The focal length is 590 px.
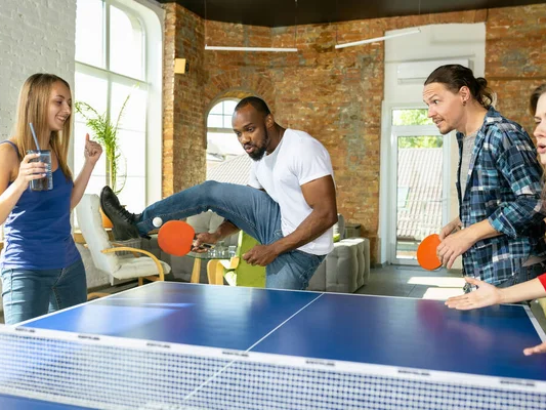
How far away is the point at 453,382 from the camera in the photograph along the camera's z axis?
1323 mm

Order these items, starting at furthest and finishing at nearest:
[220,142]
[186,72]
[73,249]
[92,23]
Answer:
[220,142]
[186,72]
[92,23]
[73,249]

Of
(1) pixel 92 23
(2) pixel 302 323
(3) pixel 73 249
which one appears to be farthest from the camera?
(1) pixel 92 23

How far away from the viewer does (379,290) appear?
7.44 meters

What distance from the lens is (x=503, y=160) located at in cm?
210

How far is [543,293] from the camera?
1879mm

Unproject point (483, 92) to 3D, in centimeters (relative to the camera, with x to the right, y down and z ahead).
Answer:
(85, -45, 239)

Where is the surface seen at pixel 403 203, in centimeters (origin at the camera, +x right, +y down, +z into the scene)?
(221, -3, 1006)

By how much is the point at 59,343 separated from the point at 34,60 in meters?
5.31

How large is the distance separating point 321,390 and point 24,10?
19.7ft

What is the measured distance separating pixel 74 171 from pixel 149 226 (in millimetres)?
4672

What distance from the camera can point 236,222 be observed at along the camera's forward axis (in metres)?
2.95

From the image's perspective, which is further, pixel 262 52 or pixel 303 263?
pixel 262 52

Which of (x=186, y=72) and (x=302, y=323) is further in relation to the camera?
(x=186, y=72)

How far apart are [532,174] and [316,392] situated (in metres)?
1.16

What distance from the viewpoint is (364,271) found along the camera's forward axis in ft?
25.4

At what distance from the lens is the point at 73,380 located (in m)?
1.54

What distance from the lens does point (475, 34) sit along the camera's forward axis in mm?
9310

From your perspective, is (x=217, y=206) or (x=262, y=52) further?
(x=262, y=52)

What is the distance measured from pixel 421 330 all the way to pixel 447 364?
14.9 inches

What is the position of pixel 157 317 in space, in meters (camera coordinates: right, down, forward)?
(-0.41, 0.40, 2.11)

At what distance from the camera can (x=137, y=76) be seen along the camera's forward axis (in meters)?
8.95

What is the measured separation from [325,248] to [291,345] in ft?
3.63
